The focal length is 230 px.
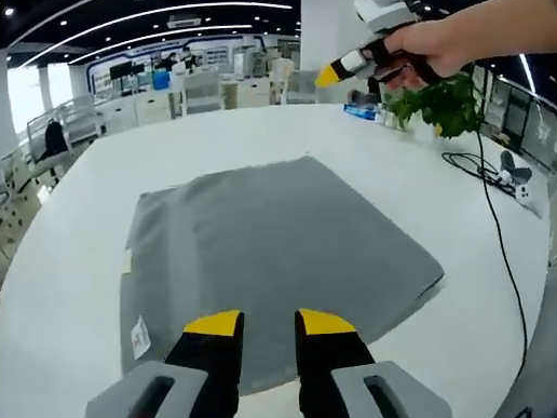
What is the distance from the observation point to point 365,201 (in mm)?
363

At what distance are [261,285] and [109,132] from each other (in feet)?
8.966

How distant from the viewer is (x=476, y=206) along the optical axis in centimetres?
36.1

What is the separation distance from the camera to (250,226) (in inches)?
12.20

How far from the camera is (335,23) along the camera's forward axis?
243.6 centimetres

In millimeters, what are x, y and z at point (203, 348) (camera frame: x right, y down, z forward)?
(-29, 53, 72)

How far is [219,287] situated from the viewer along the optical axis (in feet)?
0.744

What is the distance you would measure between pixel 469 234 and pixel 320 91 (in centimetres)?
282.1

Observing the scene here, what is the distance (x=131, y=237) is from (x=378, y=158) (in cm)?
55.0

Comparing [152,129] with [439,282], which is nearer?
[439,282]

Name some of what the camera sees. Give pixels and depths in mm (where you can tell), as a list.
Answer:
- potted plant (443, 105): 547 mm
- grey towel (265, 242): 285 mm
- small white label (139, 336): 168 mm
- white table (459, 301): 195 mm
- black cable (500, 237)

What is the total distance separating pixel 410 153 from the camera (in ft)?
1.893

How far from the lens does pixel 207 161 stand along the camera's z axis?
0.486 m

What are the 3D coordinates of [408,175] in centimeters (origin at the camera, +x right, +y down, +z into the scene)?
(29.4, -7.5, 45.5)

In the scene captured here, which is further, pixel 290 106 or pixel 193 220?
pixel 290 106

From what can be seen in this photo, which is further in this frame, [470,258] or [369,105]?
[369,105]

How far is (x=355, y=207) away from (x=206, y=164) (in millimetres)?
316

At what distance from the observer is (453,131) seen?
539 millimetres
